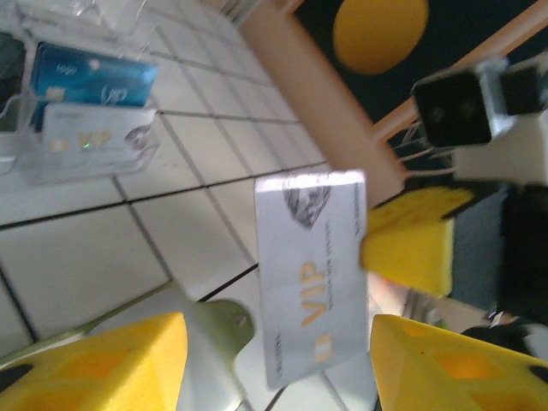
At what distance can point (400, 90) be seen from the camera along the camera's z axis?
0.668m

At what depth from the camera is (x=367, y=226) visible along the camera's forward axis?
0.160 m

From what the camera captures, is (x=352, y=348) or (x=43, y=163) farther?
(x=43, y=163)

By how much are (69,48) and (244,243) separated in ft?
0.737

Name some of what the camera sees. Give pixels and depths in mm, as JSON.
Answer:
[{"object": "silver VIP card", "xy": [312, 274], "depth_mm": 141}]

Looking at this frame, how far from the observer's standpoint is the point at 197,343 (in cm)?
24.2

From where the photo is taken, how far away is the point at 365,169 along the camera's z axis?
2.349 ft

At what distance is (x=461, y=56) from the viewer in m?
0.614

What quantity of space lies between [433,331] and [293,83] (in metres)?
0.747

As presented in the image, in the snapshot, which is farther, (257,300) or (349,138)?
(349,138)

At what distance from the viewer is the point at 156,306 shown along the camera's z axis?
0.779 ft

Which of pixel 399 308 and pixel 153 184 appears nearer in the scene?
pixel 153 184

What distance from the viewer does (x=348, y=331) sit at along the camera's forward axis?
154mm

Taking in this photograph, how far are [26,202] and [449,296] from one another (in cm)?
24.9

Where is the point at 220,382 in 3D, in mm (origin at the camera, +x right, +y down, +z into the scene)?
(-37, 124, 239)

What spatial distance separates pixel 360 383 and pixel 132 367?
1.214 feet

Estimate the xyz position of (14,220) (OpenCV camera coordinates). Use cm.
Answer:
(-15.8, 0.8, 20.6)

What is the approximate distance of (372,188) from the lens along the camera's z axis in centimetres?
71.5
